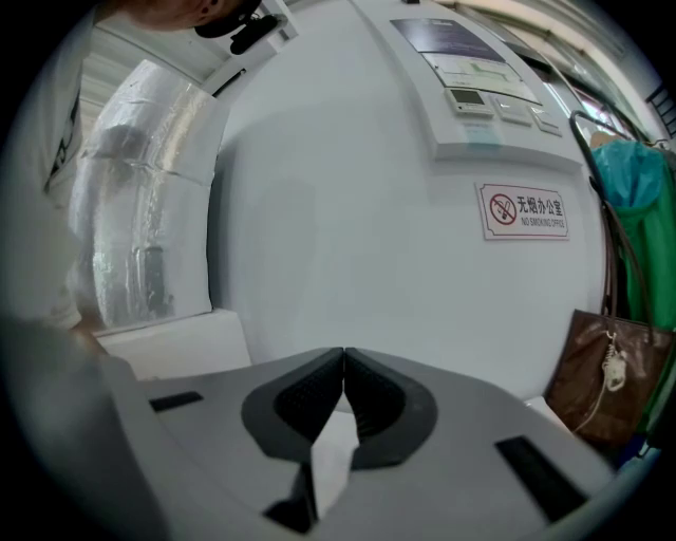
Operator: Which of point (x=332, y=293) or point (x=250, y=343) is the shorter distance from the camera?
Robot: Looks like point (x=332, y=293).
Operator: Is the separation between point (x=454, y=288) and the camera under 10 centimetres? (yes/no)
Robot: No.
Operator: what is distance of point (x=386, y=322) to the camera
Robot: 29.0 centimetres or so.
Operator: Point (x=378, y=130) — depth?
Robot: Depth: 28.8 centimetres.
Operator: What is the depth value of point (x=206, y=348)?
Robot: Roughly 26.6 centimetres from the viewpoint.
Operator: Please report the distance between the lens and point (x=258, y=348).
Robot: I'd estimate 38.7 centimetres.
